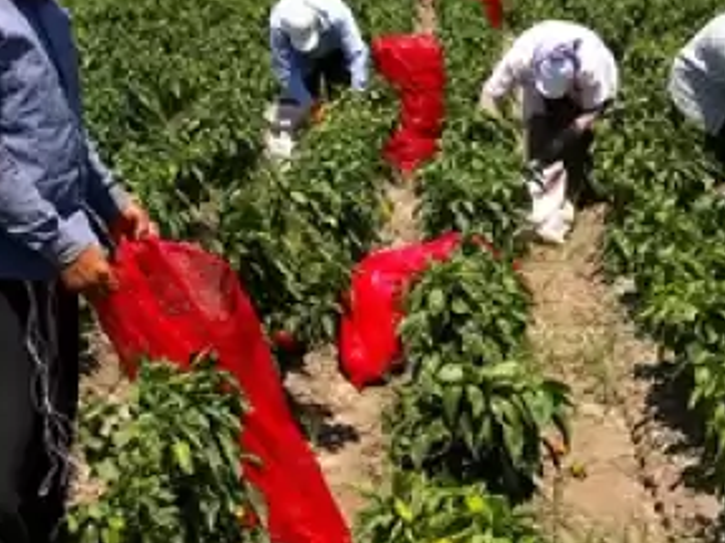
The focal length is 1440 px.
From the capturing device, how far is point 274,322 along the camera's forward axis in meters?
6.68

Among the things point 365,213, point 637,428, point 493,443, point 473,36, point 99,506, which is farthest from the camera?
point 473,36

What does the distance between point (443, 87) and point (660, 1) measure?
7969 mm

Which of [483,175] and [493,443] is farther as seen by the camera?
[483,175]

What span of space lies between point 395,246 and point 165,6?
11562mm

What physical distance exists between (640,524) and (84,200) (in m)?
2.41

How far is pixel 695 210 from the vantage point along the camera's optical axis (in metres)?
7.42

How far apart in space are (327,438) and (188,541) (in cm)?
209

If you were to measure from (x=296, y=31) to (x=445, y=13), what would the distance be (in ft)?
23.2

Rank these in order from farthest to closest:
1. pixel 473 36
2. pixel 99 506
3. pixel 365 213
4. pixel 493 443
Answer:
pixel 473 36, pixel 365 213, pixel 493 443, pixel 99 506

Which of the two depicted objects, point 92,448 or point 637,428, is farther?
point 637,428

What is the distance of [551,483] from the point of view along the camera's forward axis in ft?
19.1

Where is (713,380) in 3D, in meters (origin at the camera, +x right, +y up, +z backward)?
(1.23, -0.38, -5.00)

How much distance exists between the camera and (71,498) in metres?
5.76

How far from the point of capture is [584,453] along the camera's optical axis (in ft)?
20.2

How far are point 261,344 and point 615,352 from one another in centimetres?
276

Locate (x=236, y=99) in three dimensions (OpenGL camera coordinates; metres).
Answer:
(-0.86, 1.17, -9.96)

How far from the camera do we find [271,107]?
11302 millimetres

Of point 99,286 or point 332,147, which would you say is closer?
point 99,286

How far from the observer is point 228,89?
10.6 m

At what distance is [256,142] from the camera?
9619mm

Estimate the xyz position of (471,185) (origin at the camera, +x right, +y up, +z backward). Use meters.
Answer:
(0.60, 0.47, -7.87)

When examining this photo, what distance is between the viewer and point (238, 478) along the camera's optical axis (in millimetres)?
4380
